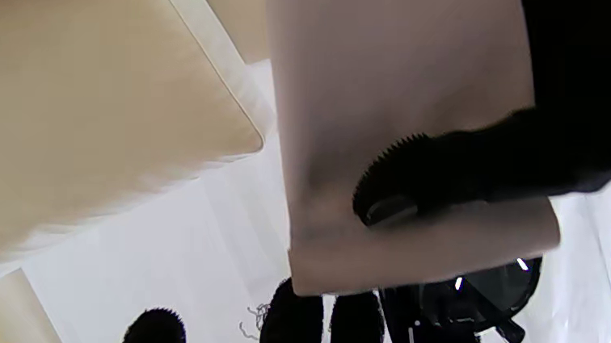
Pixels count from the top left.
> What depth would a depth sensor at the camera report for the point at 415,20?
Approximately 5.6 inches.
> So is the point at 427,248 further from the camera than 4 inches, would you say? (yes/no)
Yes.
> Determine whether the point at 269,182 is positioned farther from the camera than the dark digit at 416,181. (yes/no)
Yes.
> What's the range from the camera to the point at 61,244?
Approximately 16.6 inches.
